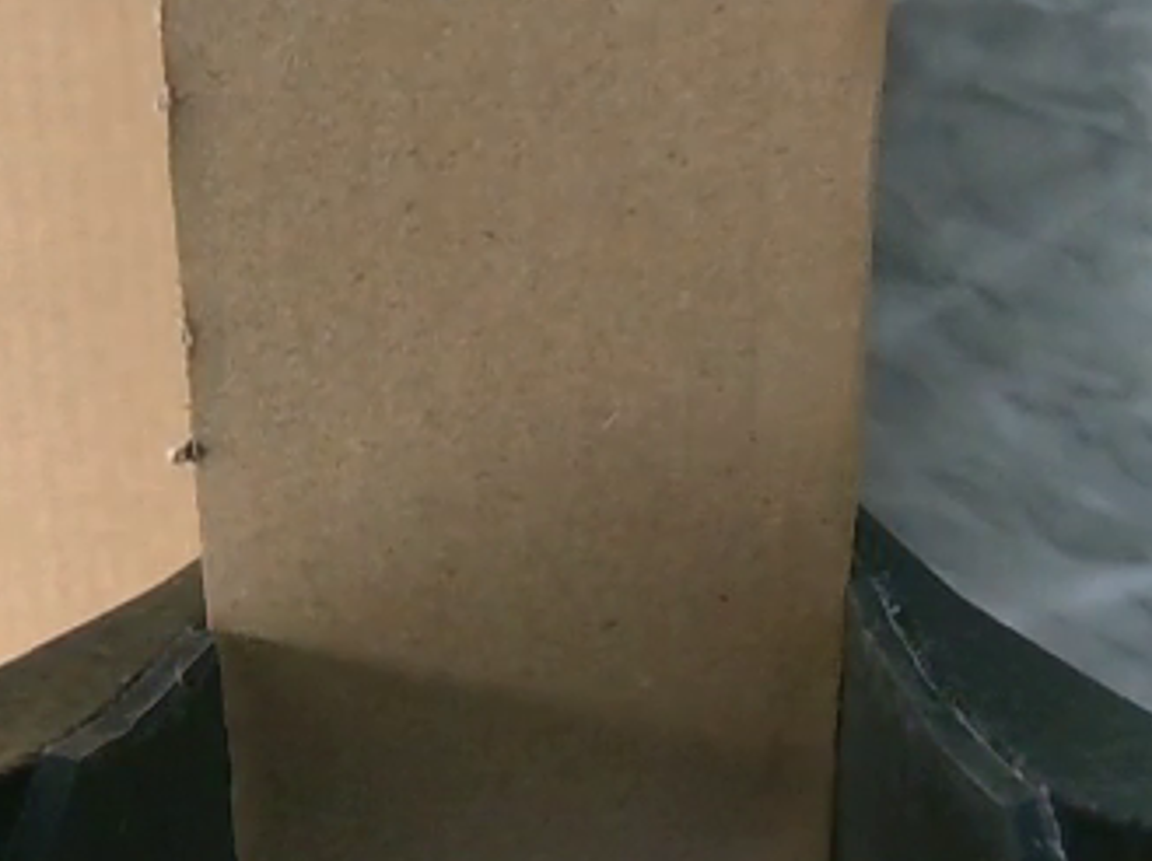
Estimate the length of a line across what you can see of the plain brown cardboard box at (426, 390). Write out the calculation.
True size: about 4.7 cm
Edge pixels: (194, 390), (856, 390)
Apparent size = 856 - 194 = 662 px
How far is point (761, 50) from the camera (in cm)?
9.4
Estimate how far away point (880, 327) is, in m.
0.172
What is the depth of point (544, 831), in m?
0.109
